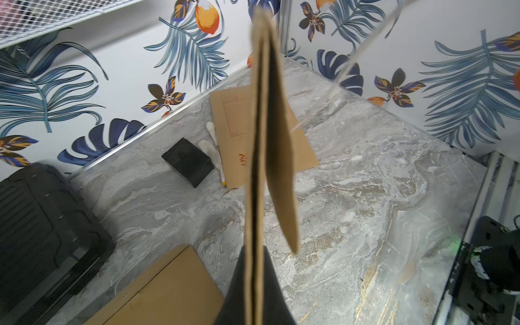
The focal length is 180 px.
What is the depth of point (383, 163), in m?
0.471
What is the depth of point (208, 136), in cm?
52.2
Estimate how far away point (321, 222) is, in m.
0.397
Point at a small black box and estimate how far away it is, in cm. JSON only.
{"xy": [185, 157], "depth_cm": 43.6}
